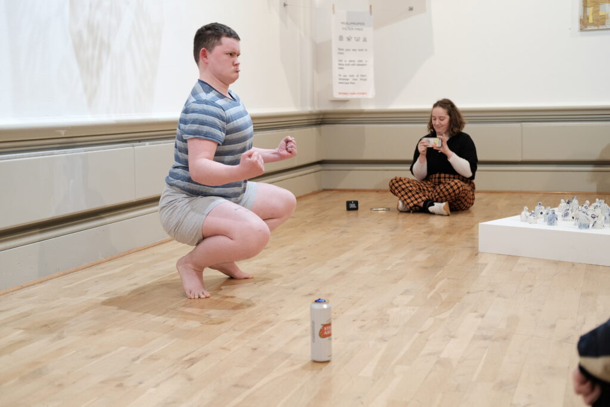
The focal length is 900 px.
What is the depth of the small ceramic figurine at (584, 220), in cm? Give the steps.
Opposite edges: (583, 211), (583, 229)
Real size ≈ 8.9 cm
Size in the image = 229 − 211 = 18 px
Depth = focal length × real size / size in the image = 900 × 8.9 / 18 = 445.0 cm
